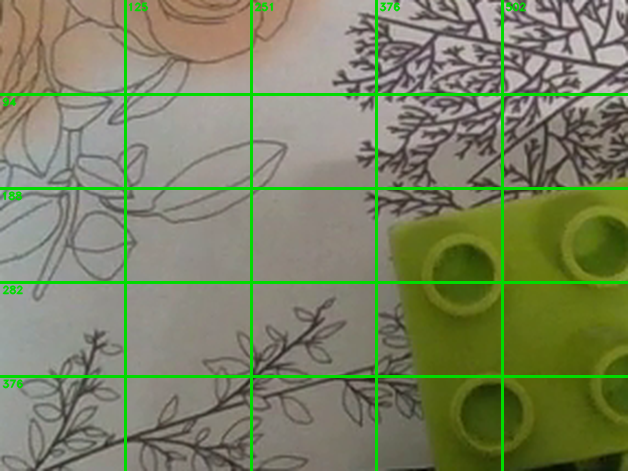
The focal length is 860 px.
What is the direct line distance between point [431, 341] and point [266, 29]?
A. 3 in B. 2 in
B
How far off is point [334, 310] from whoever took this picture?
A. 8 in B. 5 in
B
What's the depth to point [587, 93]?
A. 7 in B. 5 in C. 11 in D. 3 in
B
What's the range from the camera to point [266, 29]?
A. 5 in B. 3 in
A
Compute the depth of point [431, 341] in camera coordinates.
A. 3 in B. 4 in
B
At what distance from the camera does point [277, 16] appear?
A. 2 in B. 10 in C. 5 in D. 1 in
C
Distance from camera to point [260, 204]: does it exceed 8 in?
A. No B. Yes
A
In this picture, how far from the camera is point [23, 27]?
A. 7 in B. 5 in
B
